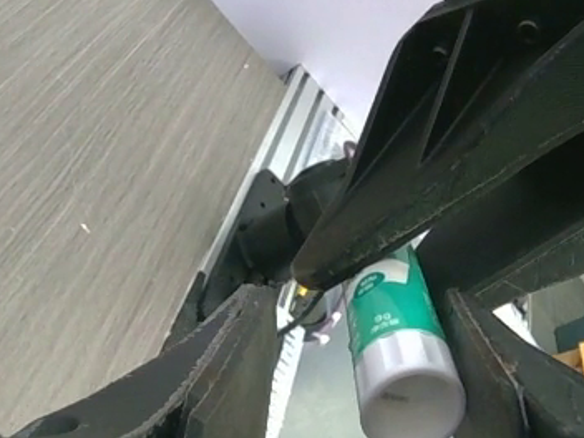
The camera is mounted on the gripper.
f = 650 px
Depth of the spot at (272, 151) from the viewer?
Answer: around 709 mm
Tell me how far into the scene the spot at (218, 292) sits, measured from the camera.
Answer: around 556 mm
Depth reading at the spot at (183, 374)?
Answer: around 93 mm
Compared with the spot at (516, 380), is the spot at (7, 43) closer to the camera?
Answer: no
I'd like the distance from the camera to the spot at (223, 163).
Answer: around 638 mm
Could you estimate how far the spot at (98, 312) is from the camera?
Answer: around 472 mm
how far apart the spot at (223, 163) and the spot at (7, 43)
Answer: around 210 mm
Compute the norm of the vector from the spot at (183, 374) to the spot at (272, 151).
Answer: around 624 mm
